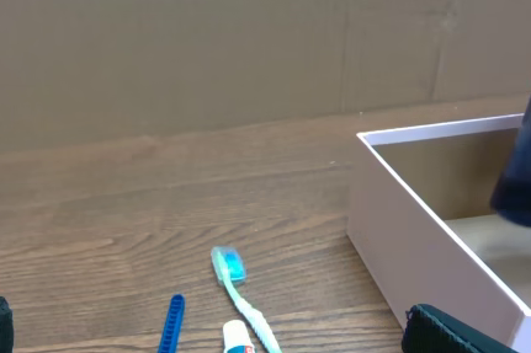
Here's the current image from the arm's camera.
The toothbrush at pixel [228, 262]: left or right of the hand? right
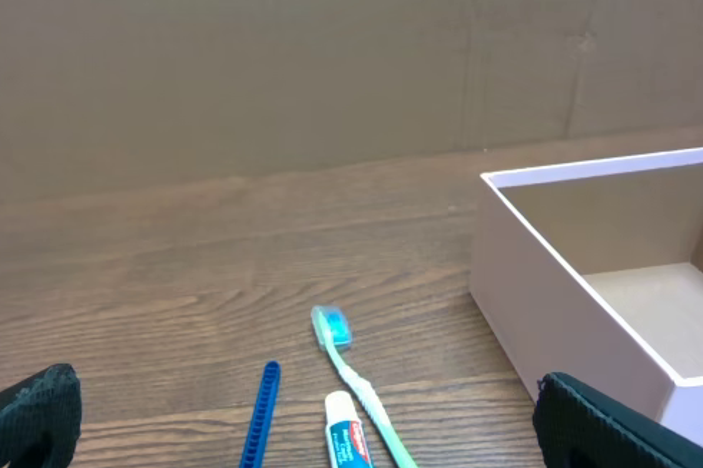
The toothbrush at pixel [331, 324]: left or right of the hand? right
